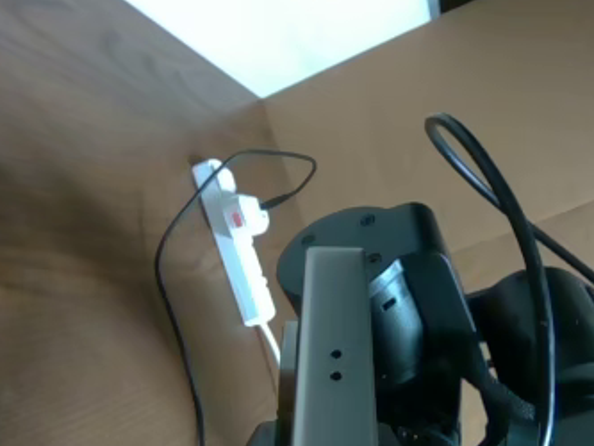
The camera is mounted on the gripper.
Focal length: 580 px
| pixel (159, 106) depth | 71.7 centimeters. |
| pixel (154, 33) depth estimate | 78.6 centimeters. |
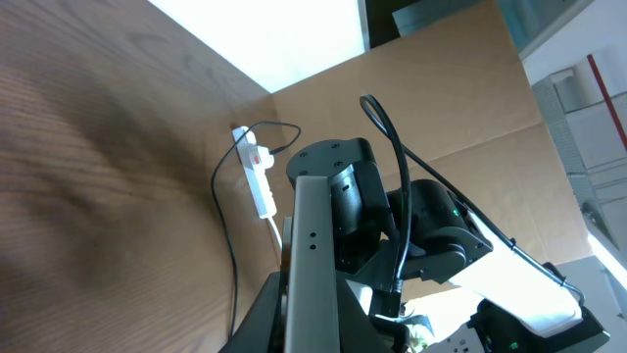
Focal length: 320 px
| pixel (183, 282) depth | 40.5 centimeters. |
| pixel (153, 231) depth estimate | 38.4 centimeters. |
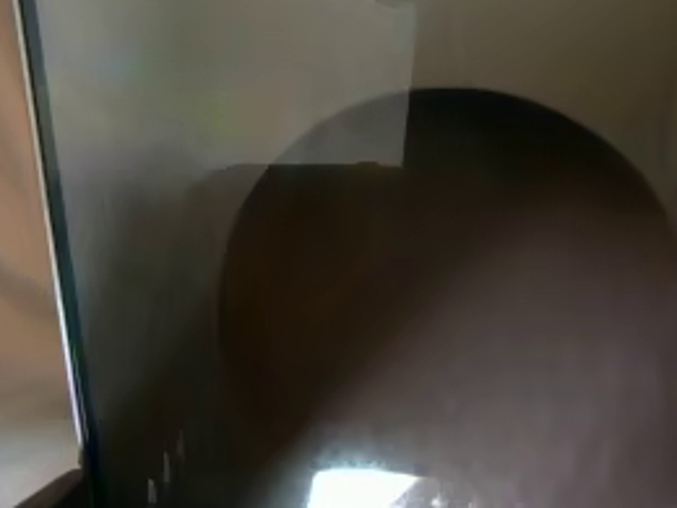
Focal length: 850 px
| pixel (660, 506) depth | 8.3 centimeters. |
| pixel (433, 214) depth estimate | 7.9 centimeters. |
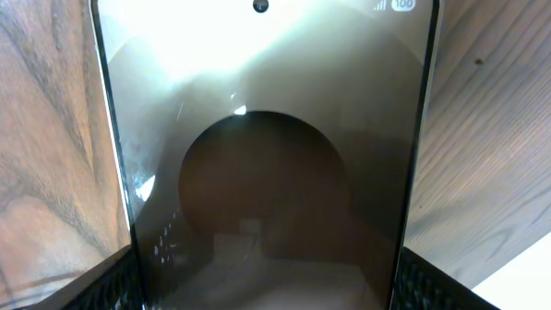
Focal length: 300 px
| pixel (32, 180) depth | 16.1 centimeters. |
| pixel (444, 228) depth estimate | 31.9 centimeters. |
